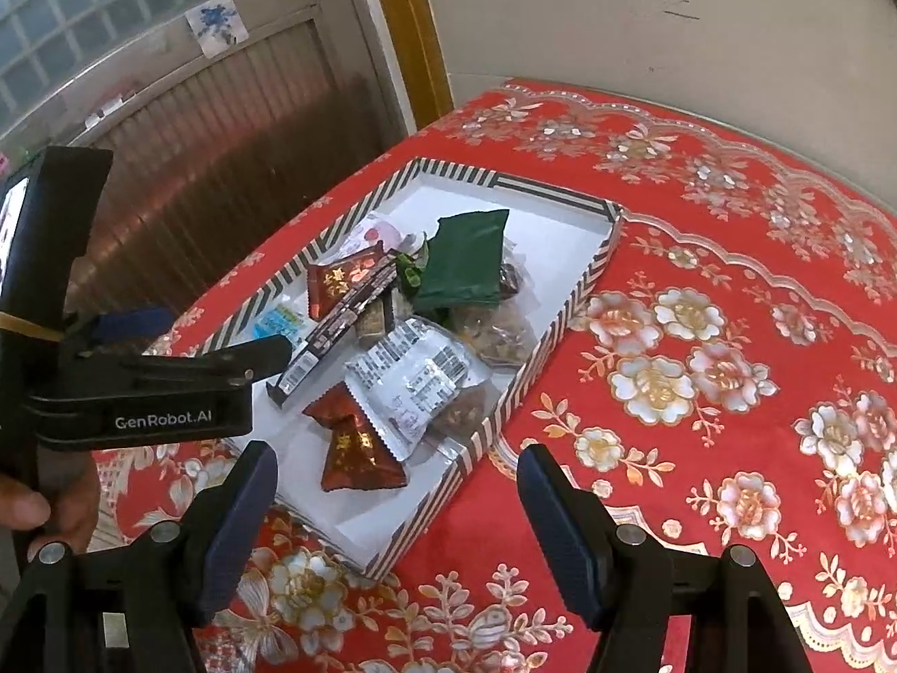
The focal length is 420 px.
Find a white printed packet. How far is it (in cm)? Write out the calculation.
Location: (412, 376)
Opposite edges: (372, 417), (448, 337)
Apparent size = √((448 − 372)² + (417 − 337)²) = 110 px
True size ≈ 6.2 cm
Distance = focal length × true size ÷ apparent size = 420 × 6.2 ÷ 110 = 23.7 cm
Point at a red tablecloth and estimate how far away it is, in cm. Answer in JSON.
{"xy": [741, 448], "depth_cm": 19.4}
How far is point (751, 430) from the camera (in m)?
0.197
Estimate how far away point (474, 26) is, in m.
0.590
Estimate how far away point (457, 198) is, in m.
0.406
